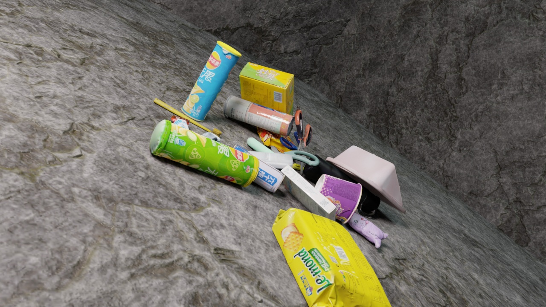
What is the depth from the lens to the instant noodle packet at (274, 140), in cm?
125.6
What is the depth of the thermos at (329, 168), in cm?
114.7
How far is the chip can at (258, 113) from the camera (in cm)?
121.2
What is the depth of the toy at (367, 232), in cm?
99.1
